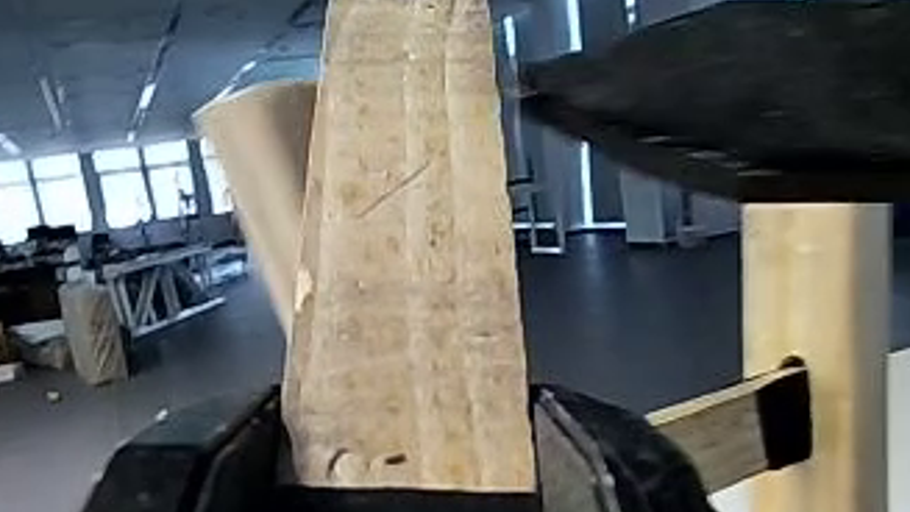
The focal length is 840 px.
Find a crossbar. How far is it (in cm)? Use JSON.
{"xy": [741, 424], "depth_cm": 22.6}
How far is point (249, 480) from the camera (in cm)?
8.2
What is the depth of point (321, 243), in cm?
10.8
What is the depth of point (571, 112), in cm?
10.7
